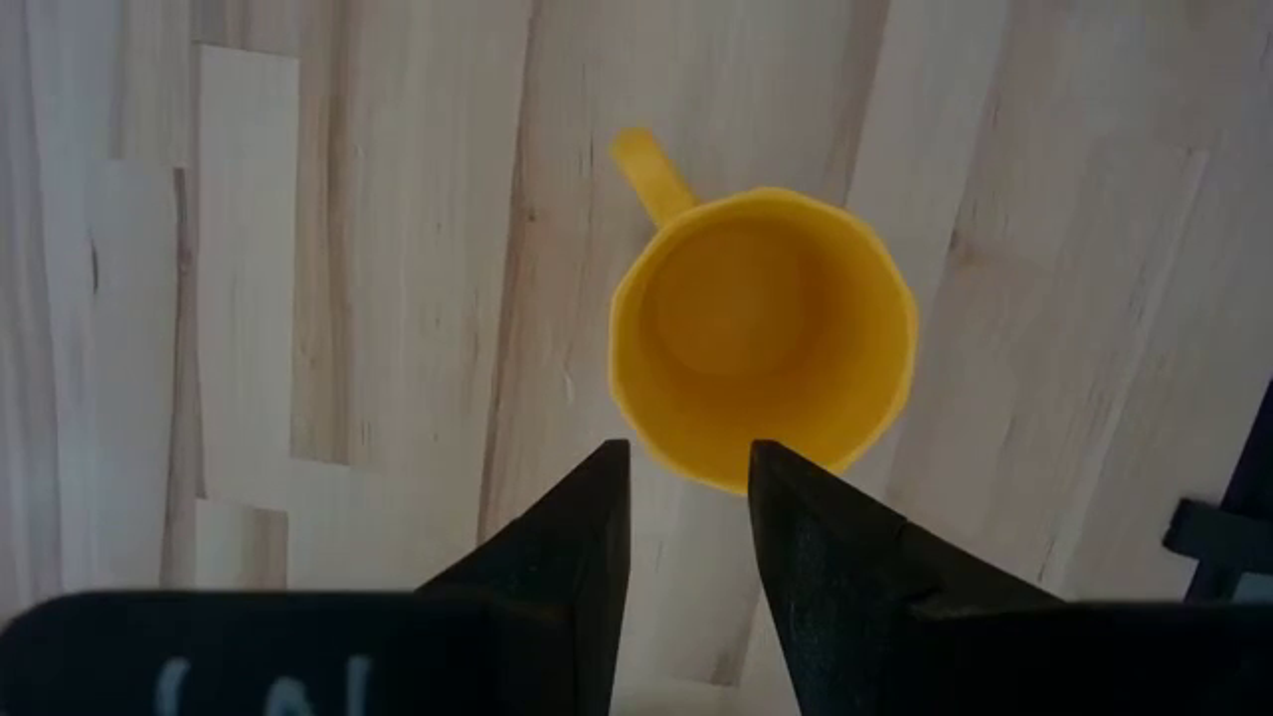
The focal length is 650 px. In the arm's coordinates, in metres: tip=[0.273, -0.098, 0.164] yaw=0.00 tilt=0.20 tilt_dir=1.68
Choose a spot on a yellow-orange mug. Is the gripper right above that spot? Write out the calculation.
Yellow-orange mug: pixel (762, 309)
Where the gripper would land: (675, 352)
Error right in the image ≈ 0.037 m
Error up in the image ≈ 0.018 m
Image right, in the arm's axes = (cos(yaw), sin(yaw)) = (cos(0.00), sin(0.00)) = (1.000, 0.000)
Image up, in the arm's axes = (-sin(yaw), cos(yaw)) = (0.000, 1.000)
Move = error right × image right + error up × image up = 0.037 × (1.000, 0.000) + 0.018 × (0.000, 1.000) = (0.037, 0.018) m
Target = tip + move = (0.273, -0.098) + (0.037, 0.018) = (0.310, -0.080) m
Distance to move = √(0.037² + 0.018²) = 0.041 m
Lined up (within 0.02 m)? 0.041 ≥ 0.02, so no
